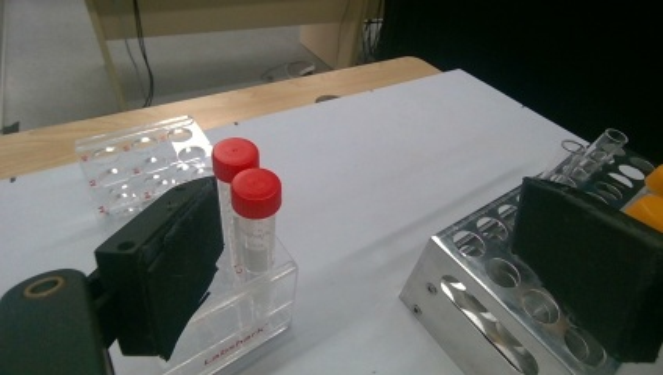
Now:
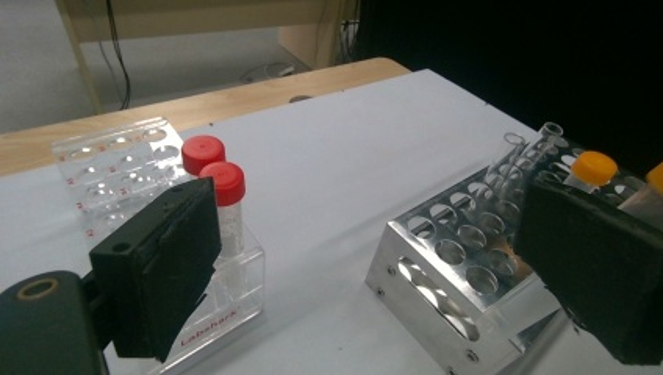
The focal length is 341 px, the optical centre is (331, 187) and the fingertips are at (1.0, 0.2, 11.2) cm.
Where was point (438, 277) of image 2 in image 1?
[490, 300]
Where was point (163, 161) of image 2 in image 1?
[188, 163]
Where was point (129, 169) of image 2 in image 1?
[152, 171]
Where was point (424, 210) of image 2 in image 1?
[470, 223]
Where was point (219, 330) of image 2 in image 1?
[244, 347]
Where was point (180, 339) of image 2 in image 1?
[202, 356]
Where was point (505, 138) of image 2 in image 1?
[563, 145]
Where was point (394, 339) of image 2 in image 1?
[433, 364]
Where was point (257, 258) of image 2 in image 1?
[289, 274]
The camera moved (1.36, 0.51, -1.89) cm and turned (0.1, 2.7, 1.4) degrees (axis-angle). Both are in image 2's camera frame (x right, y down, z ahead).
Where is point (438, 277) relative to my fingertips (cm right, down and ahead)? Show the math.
In image 1: (490, 300)
Lens distortion: small
With the camera's turn undone = (490, 300) rotated by (-0.1, -2.7, -1.4) degrees = (474, 295)
Disparity in x = 474 - 438 = 36 px
Pixels from centre = 474 - 331 = 143 px
Depth = (focal length × move right - pixels from centre × move ahead) / disparity = (341 × 1.36 - 143 × (-1.89)) / 36 = (463.76 - (-270.27)) / 36 = 734.03 / 36 = 20.4 cm
Right of the camera = (x - centre x) × depth / focal length = (438 - 331) × 20.4 / 341 = 6.4 cm
Down from the camera = (y - centre y) × depth / focal length = (277 - 187) × 20.4 / 341 = 5.4 cm
Offset = (right, down, depth) - fingertips = (6.4, 5.4, 20.4) - (1.0, 0.2, 11.2) = (5.4, 5.2, 9.2) cm
Between the fingers? no
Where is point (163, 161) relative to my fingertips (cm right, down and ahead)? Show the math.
In image 1: (188, 163)
Lens distortion: small
With the camera's turn undone = (188, 163) rotated by (-0.1, -2.7, -1.4) degrees = (168, 167)
Disparity in y = 167 - 161 = 6 px, too small to triangulate
Depth by eye ≈ 23.7 cm
Right of the camera = (x - centre x) × depth / focal length = (163 - 331) × 23.7 / 341 = -11.7 cm
Down from the camera = (y - centre y) × depth / focal length = (161 - 187) × 23.7 / 341 = -1.8 cm
Offset = (right, down, depth) - fingertips = (-11.7, -1.8, 23.7) - (1.0, 0.2, 11.2) = (-12.7, -2.0, 12.5) cm
Between the fingers? no
